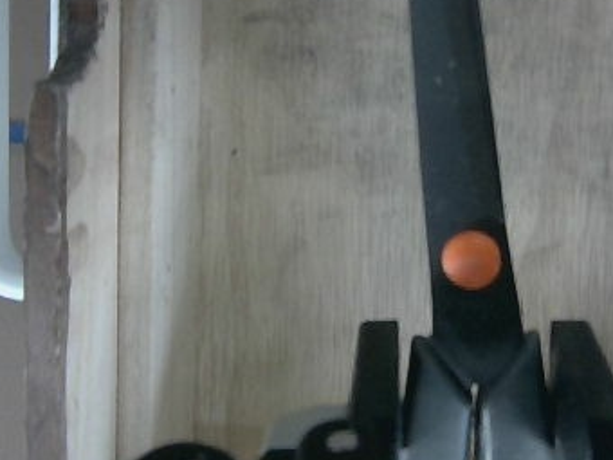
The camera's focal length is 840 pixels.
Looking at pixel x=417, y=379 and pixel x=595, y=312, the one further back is pixel x=595, y=312.
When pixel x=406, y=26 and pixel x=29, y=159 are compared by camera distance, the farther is pixel x=406, y=26.
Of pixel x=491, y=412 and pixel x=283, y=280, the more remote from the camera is pixel x=283, y=280.
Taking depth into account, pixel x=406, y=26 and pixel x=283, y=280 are 3.5 inches apart.
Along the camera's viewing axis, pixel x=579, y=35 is 9.4 inches out.
